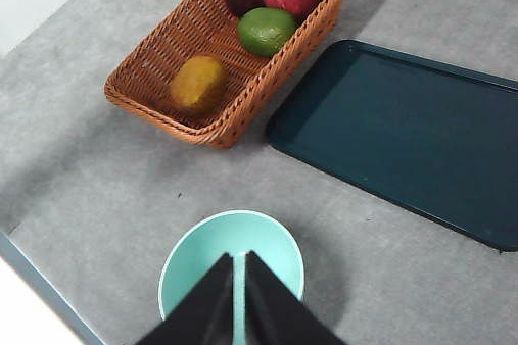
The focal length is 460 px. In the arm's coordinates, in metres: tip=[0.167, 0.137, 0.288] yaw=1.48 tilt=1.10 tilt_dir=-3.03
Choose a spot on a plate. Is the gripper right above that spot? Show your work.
Plate: at (413, 132)
Where the gripper would land: below the image
Gap right in the image ≈ 0.082 m
Gap up in the image ≈ 0.245 m
Image right, in the arm's axes = (cos(yaw), sin(yaw)) = (cos(1.48), sin(1.48)) = (0.091, 0.996)
Image up, in the arm's axes = (-sin(yaw), cos(yaw)) = (-0.996, 0.091)
Move = gap right × image right + gap up × image up = 0.082 × (0.091, 0.996) + 0.245 × (-0.996, 0.091) = (-0.237, 0.104) m
Goal = tip + move = (0.167, 0.137) + (-0.237, 0.104) = (-0.070, 0.241) m
Distance to move = √((-0.237)² + 0.104²) = 0.259 m
Lined up (within 0.02 m)? 0.259 ≥ 0.02, so no
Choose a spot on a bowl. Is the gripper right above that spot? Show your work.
Bowl: at (229, 233)
Where the gripper would land: below the image
Gap right in the image ≈ -0.091 m
Gap up in the image ≈ 0.150 m
Image right, in the arm's axes = (cos(yaw), sin(yaw)) = (cos(1.48), sin(1.48)) = (0.091, 0.996)
Image up, in the arm's axes = (-sin(yaw), cos(yaw)) = (-0.996, 0.091)
Move = gap right × image right + gap up × image up = -0.091 × (0.091, 0.996) + 0.150 × (-0.996, 0.091) = (-0.158, -0.077) m
Goal = tip + move = (0.167, 0.137) + (-0.158, -0.077) = (0.009, 0.060) m
Distance to move = √((-0.158)² + (-0.077)²) = 0.176 m
Lined up (within 0.02 m)? 0.176 ≥ 0.02, so no
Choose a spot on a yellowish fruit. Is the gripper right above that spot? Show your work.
Yellowish fruit: at (199, 83)
Where the gripper would land: below the image
Gap right in the image ≈ -0.118 m
Gap up in the image ≈ 0.328 m
Image right, in the arm's axes = (cos(yaw), sin(yaw)) = (cos(1.48), sin(1.48)) = (0.091, 0.996)
Image up, in the arm's axes = (-sin(yaw), cos(yaw)) = (-0.996, 0.091)
Move = gap right × image right + gap up × image up = -0.118 × (0.091, 0.996) + 0.328 × (-0.996, 0.091) = (-0.337, -0.088) m
Goal = tip + move = (0.167, 0.137) + (-0.337, -0.088) = (-0.170, 0.049) m
Distance to move = √((-0.337)² + (-0.088)²) = 0.348 m
Lined up (within 0.02 m)? 0.348 ≥ 0.02, so no
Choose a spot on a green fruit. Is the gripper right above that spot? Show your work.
Green fruit: at (267, 30)
Where the gripper would land: below the image
Gap right in the image ≈ -0.037 m
Gap up in the image ≈ 0.378 m
Image right, in the arm's axes = (cos(yaw), sin(yaw)) = (cos(1.48), sin(1.48)) = (0.091, 0.996)
Image up, in the arm's axes = (-sin(yaw), cos(yaw)) = (-0.996, 0.091)
Move = gap right × image right + gap up × image up = -0.037 × (0.091, 0.996) + 0.378 × (-0.996, 0.091) = (-0.380, -0.002) m
Goal = tip + move = (0.167, 0.137) + (-0.380, -0.002) = (-0.213, 0.135) m
Distance to move = √((-0.380)² + (-0.002)²) = 0.380 m
Lined up (within 0.02 m)? 0.380 ≥ 0.02, so no
